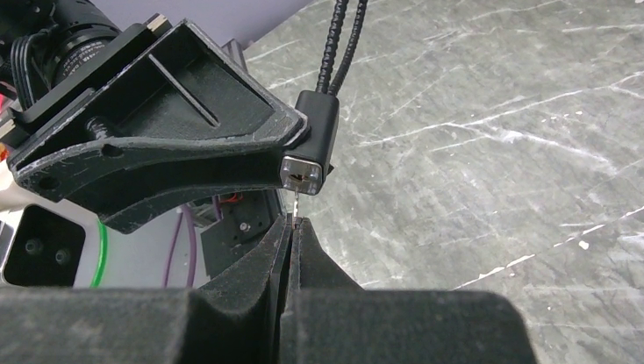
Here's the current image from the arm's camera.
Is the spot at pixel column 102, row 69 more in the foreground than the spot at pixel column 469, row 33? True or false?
true
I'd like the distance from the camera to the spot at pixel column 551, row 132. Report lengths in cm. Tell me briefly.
The camera is 37.1 cm from the spot at pixel column 551, row 132.
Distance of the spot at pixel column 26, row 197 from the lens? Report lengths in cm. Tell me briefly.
Its depth is about 18.2 cm.
